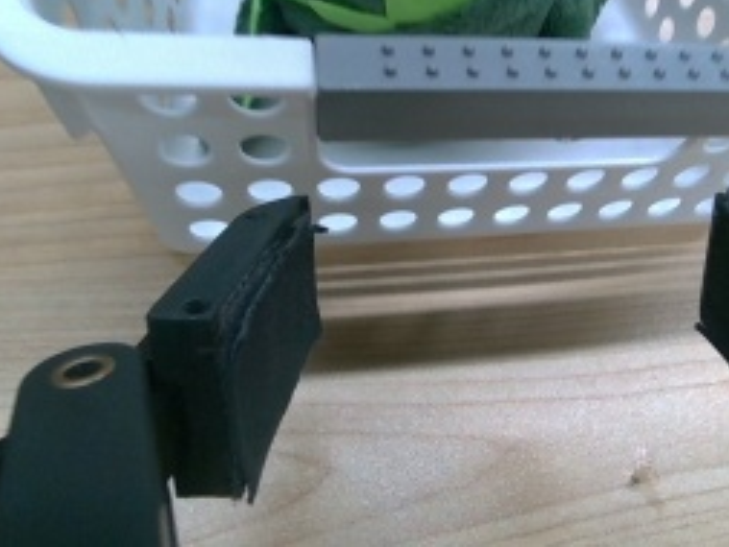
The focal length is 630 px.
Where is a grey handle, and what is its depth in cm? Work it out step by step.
Location: (543, 84)
Edge pixels: (548, 41), (548, 136)
Apparent size = 136 − 41 = 95 px
Real size ≈ 1.6 cm
Distance = focal length × real size / apparent size = 630 × 1.6 / 95 = 10.6 cm
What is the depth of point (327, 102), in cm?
9.5
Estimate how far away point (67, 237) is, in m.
0.15
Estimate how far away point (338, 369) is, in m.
0.14
